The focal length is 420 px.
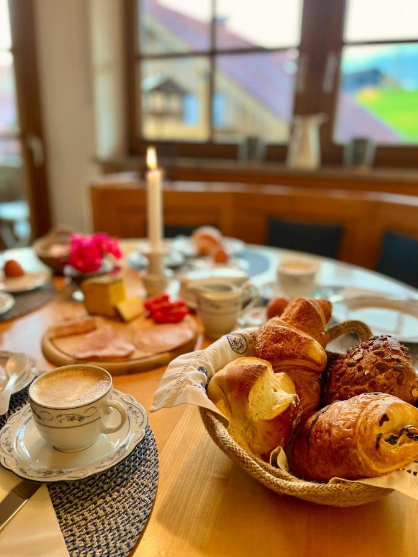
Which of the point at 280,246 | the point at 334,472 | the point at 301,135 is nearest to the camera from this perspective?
the point at 334,472

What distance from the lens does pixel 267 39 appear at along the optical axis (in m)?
3.00

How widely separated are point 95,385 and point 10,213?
11.4 ft

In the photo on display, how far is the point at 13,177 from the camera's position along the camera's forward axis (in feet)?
11.6

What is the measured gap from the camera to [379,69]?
2779 millimetres

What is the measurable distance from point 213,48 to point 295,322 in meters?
3.11

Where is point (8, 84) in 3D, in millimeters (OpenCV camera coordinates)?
(-1601, -1554, 3355)

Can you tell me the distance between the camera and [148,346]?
878 mm

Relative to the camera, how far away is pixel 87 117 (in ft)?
11.0

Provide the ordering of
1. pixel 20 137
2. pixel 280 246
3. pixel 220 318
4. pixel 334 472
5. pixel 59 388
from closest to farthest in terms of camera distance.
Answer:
pixel 334 472 → pixel 59 388 → pixel 220 318 → pixel 280 246 → pixel 20 137

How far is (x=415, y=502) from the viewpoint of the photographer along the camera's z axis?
0.54m

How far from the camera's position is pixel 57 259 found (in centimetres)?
134

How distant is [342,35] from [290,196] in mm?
1426

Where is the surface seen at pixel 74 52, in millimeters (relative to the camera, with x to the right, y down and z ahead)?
(-1042, -1747, 3236)

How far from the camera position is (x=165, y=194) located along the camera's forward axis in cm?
221

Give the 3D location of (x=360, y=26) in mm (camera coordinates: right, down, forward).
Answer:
(987, -1648, 2738)

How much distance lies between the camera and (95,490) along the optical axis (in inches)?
21.0

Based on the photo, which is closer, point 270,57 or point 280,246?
point 280,246

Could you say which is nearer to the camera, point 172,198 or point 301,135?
point 172,198

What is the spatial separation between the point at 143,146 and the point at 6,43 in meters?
1.29

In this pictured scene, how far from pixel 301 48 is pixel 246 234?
1.52m

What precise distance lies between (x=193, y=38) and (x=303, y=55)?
901 millimetres
